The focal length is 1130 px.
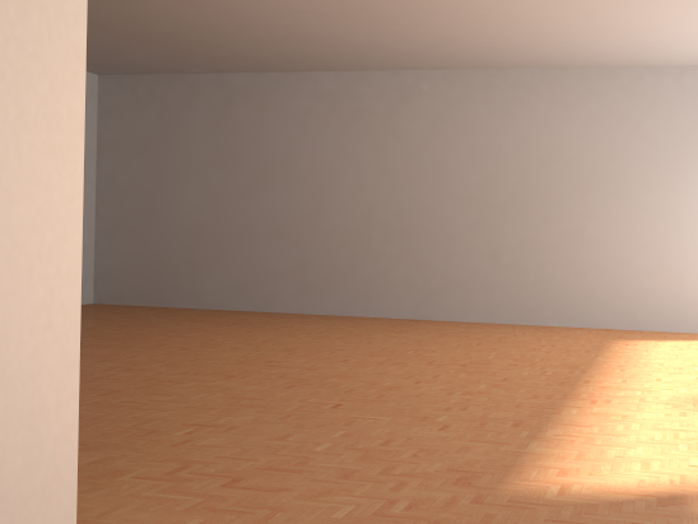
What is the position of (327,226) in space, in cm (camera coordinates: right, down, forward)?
(-35, -58, 1864)

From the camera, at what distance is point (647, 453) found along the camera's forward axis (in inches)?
255

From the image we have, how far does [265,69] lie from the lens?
18.6 meters

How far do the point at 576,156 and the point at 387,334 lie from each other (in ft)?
15.7

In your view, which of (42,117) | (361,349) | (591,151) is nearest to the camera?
(42,117)

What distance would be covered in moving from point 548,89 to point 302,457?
41.6ft

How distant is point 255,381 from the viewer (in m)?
9.24

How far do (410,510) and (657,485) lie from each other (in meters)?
1.45

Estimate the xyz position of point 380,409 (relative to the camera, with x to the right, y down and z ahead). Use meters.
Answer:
(0.22, 1.03, 7.86)

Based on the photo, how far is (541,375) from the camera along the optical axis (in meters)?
10.4

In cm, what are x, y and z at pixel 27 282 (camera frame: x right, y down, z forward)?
(-112, 7, 392)

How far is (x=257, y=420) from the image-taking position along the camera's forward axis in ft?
23.7

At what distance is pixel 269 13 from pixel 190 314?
218 inches

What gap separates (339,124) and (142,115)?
11.7 ft

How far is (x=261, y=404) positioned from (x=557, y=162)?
1073 cm

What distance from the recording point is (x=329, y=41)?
15936 millimetres

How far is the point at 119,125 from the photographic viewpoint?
64.7 ft

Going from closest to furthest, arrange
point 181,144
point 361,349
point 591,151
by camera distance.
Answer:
point 361,349 < point 591,151 < point 181,144

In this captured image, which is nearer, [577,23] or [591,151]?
[577,23]

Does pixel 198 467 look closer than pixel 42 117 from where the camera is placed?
No

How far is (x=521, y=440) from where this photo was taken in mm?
6768

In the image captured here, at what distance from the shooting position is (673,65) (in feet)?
56.1

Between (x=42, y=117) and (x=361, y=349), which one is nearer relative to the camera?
(x=42, y=117)
